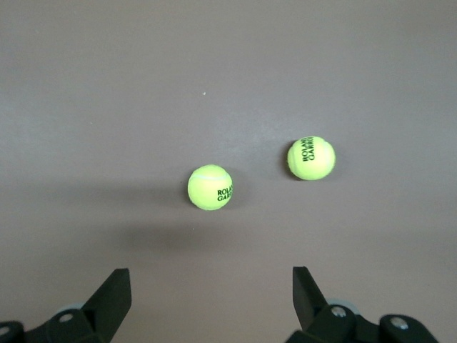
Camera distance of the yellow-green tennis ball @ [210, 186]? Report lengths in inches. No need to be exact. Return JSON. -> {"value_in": 15}
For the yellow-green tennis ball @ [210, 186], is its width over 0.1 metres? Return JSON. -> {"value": false}
